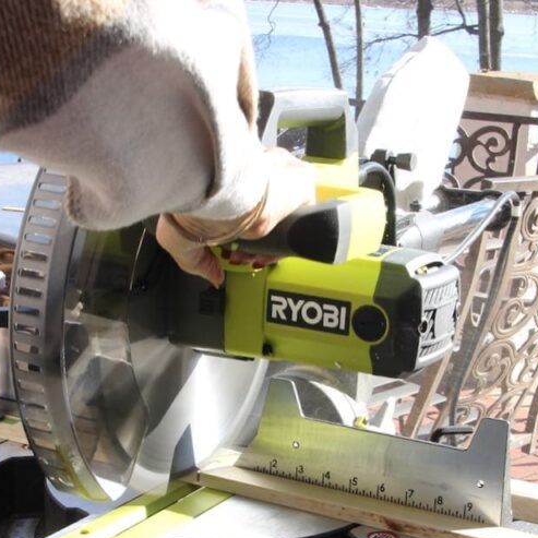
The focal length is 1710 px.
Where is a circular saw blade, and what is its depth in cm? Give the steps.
Position in the image: (110, 359)
Opposite edges: (35, 182), (167, 481)
Apparent size = sqrt((167 - 35)^2 + (481 - 182)^2) = 327 px
True size: about 32.3 cm
Distance = focal length * true size / apparent size = 1710 * 32.3 / 327 = 168.9 cm
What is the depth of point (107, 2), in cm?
127.3
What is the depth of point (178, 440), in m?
1.82
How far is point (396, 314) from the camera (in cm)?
165.5
